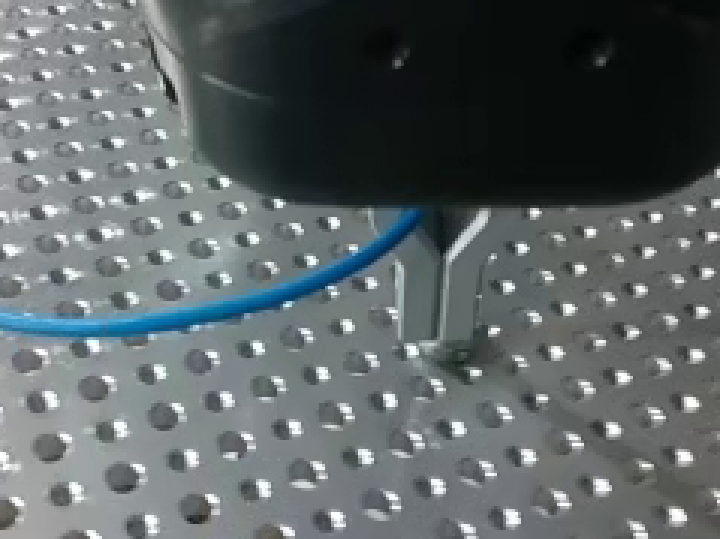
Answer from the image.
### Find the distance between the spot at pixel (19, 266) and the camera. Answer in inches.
Roughly 10.6in from the viewpoint.

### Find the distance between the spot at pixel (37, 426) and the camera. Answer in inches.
Roughly 9.1in from the viewpoint.

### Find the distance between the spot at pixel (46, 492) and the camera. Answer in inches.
Roughly 8.7in from the viewpoint.

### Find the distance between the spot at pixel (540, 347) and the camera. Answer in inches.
Roughly 10.8in from the viewpoint.

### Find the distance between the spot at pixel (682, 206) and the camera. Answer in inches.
Roughly 13.1in from the viewpoint.

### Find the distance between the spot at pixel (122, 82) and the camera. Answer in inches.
Roughly 13.3in from the viewpoint.

